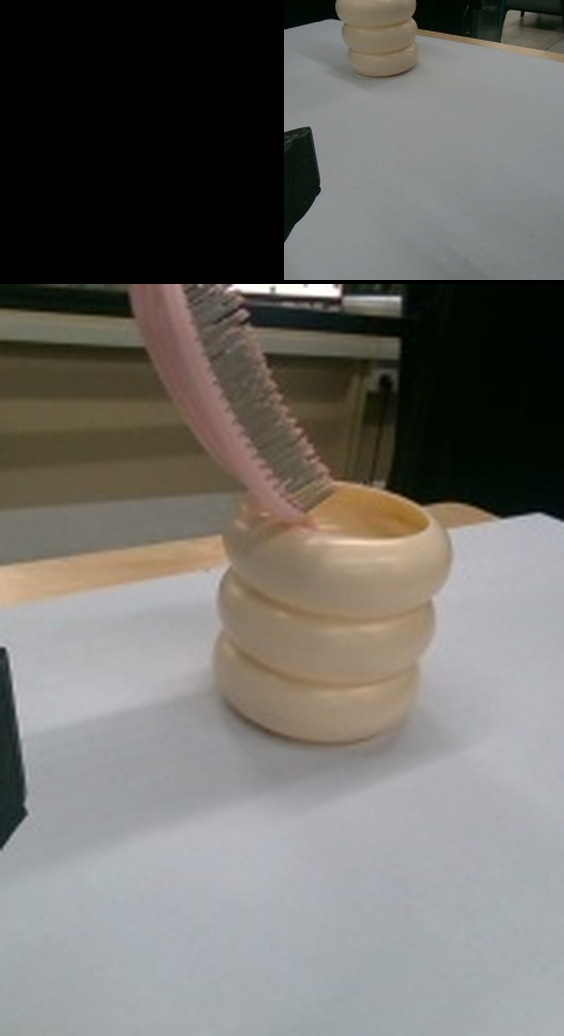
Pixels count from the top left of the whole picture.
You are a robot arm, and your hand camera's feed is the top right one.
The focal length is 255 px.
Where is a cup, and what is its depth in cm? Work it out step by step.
Position in the image: (380, 41)
Opposite edges: (344, 38), (415, 38)
Apparent size = 415 - 344 = 71 px
Actual size ≈ 9.2 cm
Distance from the camera = focal length · actual size / apparent size = 255 · 9.2 / 71 = 33.0 cm
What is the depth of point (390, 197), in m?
0.18
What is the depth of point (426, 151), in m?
0.22
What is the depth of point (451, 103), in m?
0.28
